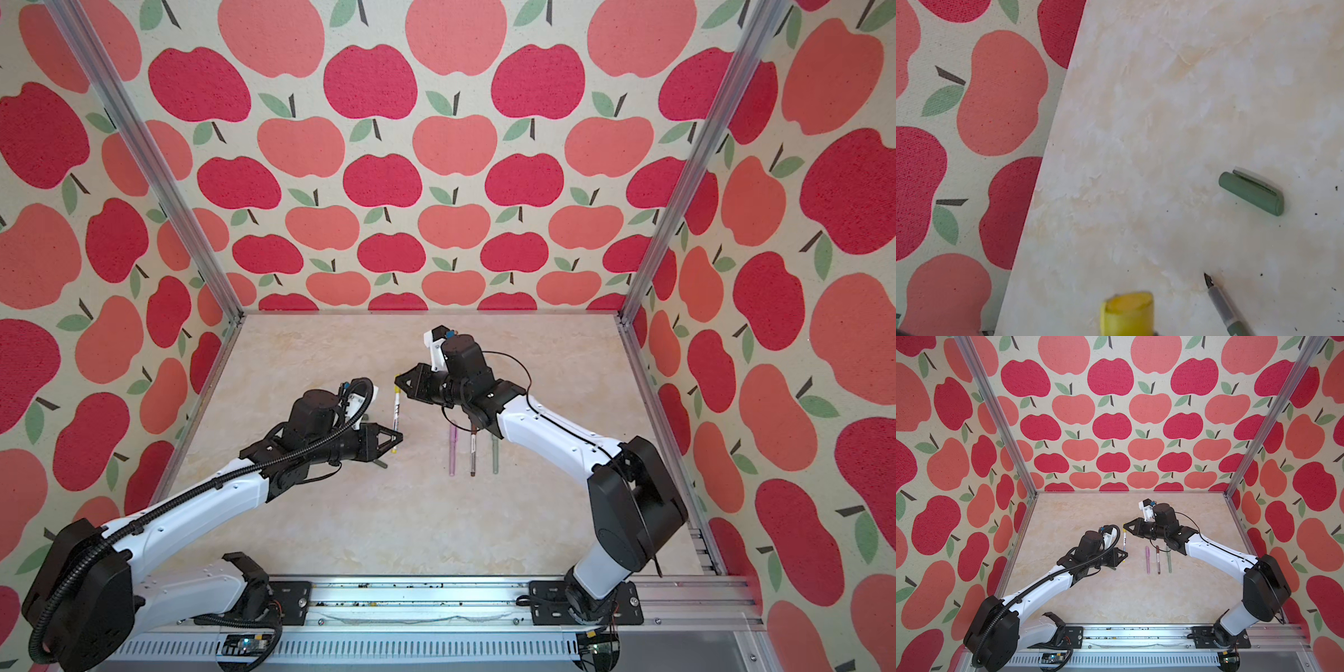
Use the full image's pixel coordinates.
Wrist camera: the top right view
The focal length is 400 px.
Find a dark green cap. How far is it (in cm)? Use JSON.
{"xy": [1250, 193], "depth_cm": 31.0}
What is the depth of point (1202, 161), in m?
0.37
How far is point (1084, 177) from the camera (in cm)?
51.9
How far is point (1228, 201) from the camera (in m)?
0.34
